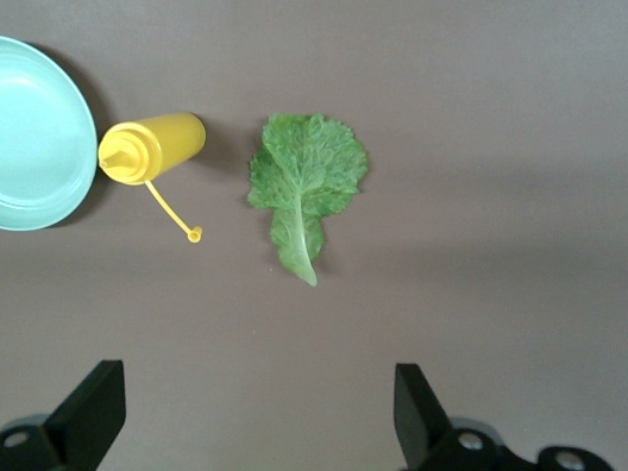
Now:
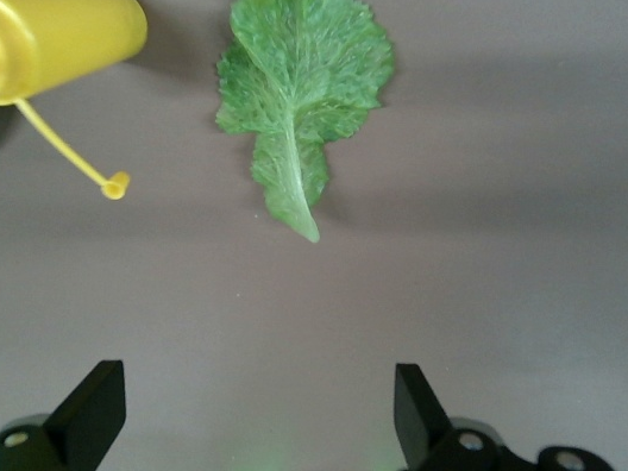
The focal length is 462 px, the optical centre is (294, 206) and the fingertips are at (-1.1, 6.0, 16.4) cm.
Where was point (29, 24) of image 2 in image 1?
[158, 140]
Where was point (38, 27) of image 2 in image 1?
[161, 142]
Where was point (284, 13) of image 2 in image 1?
[296, 131]
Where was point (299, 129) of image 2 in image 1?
[304, 206]
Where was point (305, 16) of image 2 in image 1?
[309, 134]
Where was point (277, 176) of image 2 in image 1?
[288, 239]
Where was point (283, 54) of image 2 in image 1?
[295, 157]
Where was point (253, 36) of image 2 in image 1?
[277, 146]
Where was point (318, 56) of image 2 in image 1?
[317, 159]
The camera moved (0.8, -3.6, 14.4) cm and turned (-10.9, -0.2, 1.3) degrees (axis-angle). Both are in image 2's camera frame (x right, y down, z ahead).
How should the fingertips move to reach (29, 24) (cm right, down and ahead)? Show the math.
In image 1: (158, 140)
Lens distortion: small
Without the rotation = (158, 140) rotated by (10.9, 0.2, -1.3) degrees = (151, 50)
Parallax in x = 151 - 29 = 122 px
Pixels from centre = 151 - 294 = -143 px
Depth = (focal length · move right - pixels from centre · move ahead) / parallax = (462 · 0.8 - (-143) · 14.4) / 122 = (369.6 - (-2059.2)) / 122 = 2428.8 / 122 = 19.9 cm
Right of the camera ≈ -11.6 cm
Down from the camera ≈ -8.0 cm
Offset = (right, down, depth) - fingertips = (-11.6, -8.0, 19.9) - (-1.1, 6.0, 16.4) = (-10.5, -14.0, 3.5) cm
Is that point where the fingertips would close? no
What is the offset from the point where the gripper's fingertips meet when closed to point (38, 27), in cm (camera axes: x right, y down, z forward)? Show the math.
In image 1: (161, 142)
Lens distortion: small
Without the rotation = (161, 142) rotated by (10.9, 0.2, -1.3) degrees = (154, 52)
Parallax in x = 154 - 38 = 116 px
Pixels from centre = 154 - 294 = -140 px
Depth = (focal length · move right - pixels from centre · move ahead) / parallax = (462 · 0.8 - (-140) · 14.4) / 116 = (369.6 - (-2016)) / 116 = 2385.6 / 116 = 20.6 cm
Right of the camera ≈ -11.6 cm
Down from the camera ≈ -8.1 cm
Offset = (right, down, depth) - fingertips = (-11.6, -8.1, 20.6) - (-1.1, 6.0, 16.4) = (-10.5, -14.1, 4.2) cm
Is that point where the fingertips would close? no
